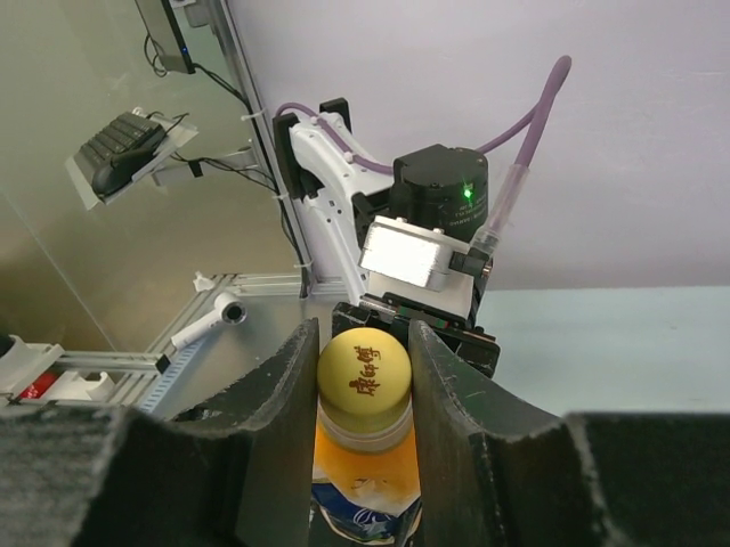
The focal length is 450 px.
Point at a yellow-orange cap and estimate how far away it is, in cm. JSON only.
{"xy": [363, 367], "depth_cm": 13.5}
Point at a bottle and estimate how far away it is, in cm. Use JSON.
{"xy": [366, 484], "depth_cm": 15.0}
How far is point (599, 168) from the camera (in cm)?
72.5
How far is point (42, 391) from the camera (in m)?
0.869
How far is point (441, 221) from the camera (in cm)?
27.7
